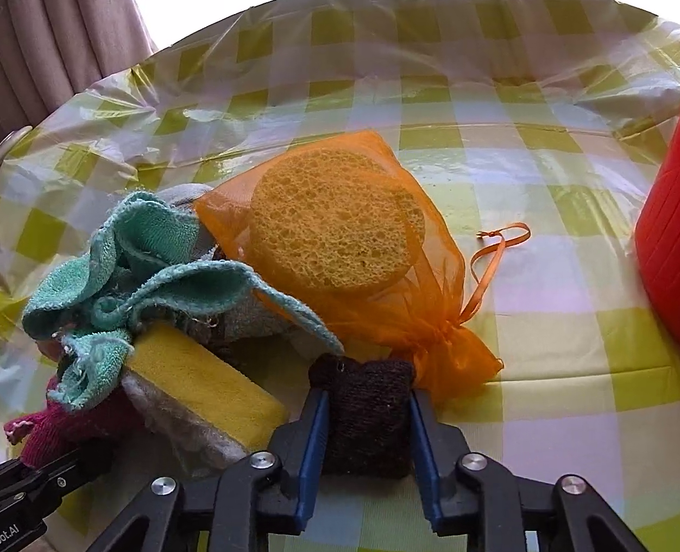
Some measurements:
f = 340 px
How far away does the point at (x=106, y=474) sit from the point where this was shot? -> 5.5 in
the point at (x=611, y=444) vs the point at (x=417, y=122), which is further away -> the point at (x=417, y=122)
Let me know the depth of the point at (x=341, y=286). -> 4.8 in
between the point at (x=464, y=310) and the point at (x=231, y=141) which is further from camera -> the point at (x=231, y=141)
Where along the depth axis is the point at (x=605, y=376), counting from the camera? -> 4.4 in
